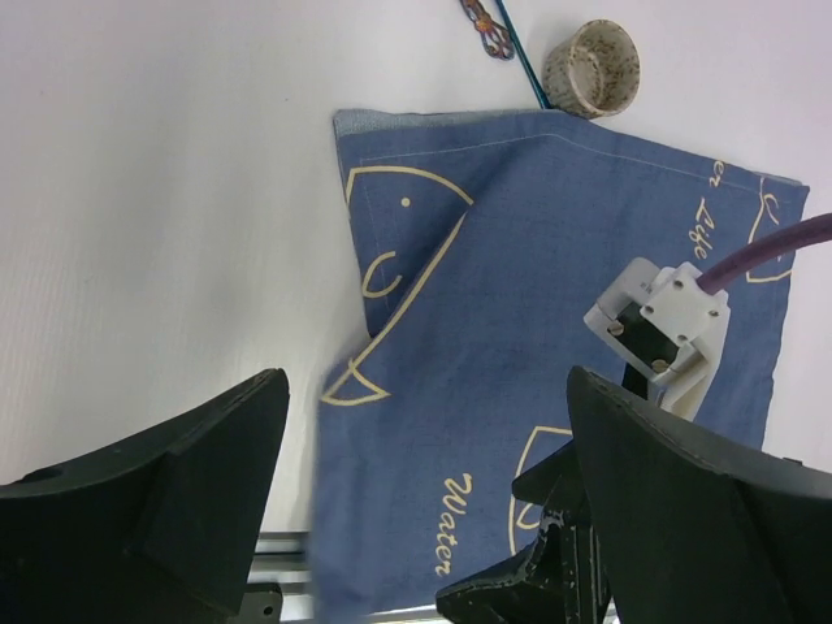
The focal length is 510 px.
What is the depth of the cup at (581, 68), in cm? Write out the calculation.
True span ~ 7.7 cm
Edges: (545, 68), (638, 68)
Span in the image = 638 - 545 = 93 px
Depth = focal length * true span / span in the image = 510 * 7.7 / 93 = 42.2 cm
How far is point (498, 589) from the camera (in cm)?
21.4
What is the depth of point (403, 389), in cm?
39.6
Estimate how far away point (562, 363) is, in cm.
45.4
